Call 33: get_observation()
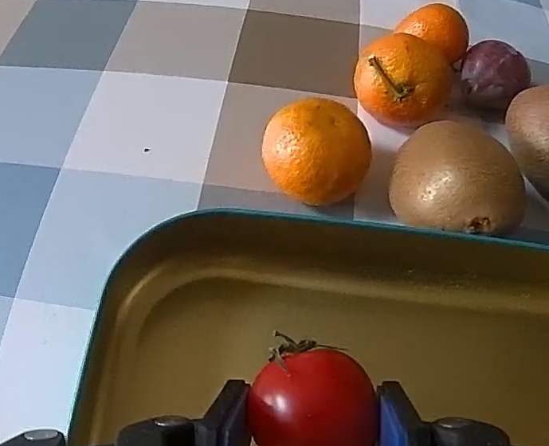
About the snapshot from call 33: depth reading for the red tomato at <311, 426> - 130 millimetres.
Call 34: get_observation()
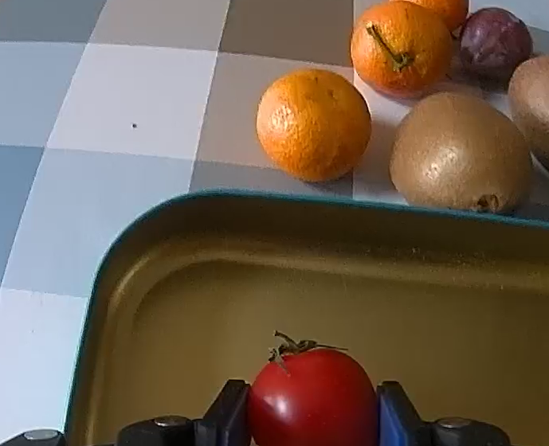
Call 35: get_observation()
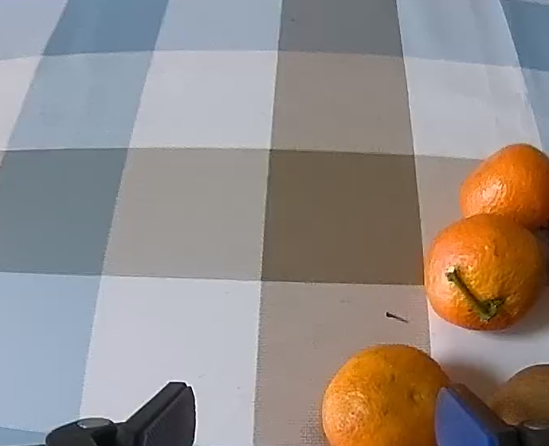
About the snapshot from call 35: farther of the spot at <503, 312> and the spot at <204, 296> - The spot at <204, 296>.
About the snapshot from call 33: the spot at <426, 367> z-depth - 206 millimetres.
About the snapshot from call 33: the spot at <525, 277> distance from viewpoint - 212 millimetres.
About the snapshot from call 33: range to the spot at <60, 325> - 207 millimetres.
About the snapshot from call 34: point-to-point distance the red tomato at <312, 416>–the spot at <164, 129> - 150 millimetres.
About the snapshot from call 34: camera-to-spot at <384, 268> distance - 210 millimetres.
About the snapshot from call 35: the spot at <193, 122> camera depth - 269 millimetres.
